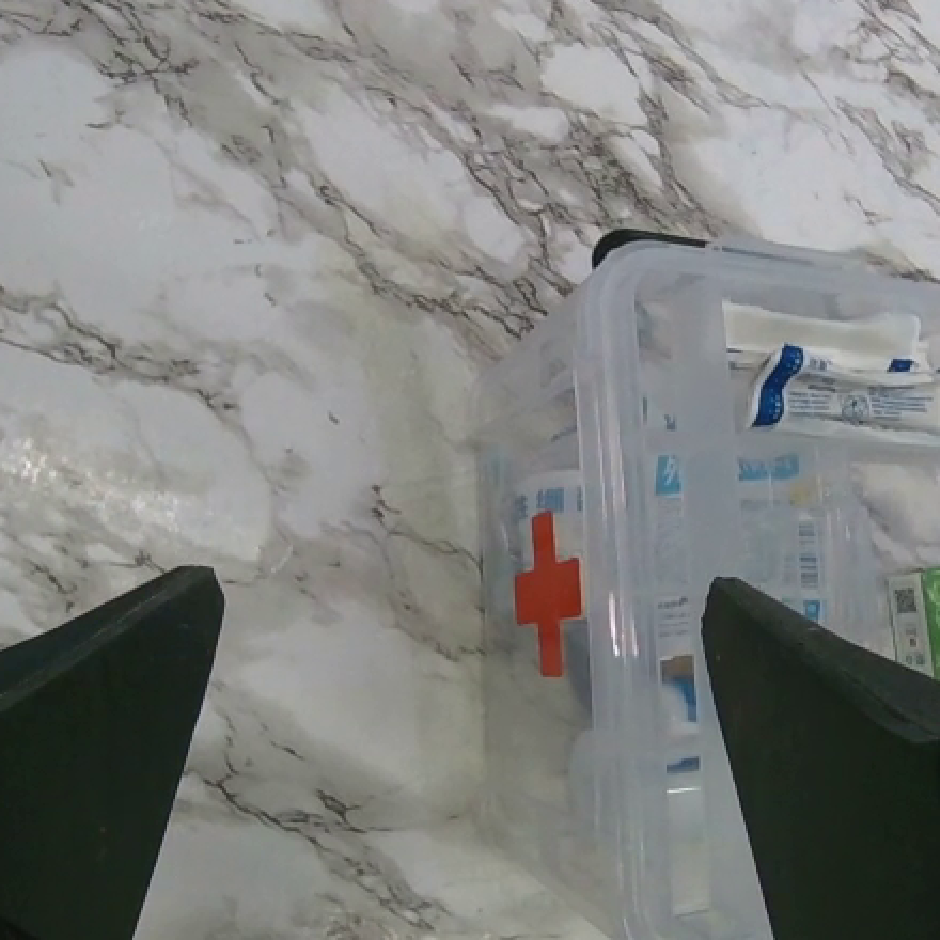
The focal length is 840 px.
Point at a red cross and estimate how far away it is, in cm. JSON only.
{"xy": [552, 588], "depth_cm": 28.7}
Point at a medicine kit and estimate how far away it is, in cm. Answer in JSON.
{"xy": [761, 413], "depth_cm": 27.1}
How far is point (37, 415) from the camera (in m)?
0.30
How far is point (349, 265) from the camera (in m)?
0.35
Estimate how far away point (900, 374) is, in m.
0.29
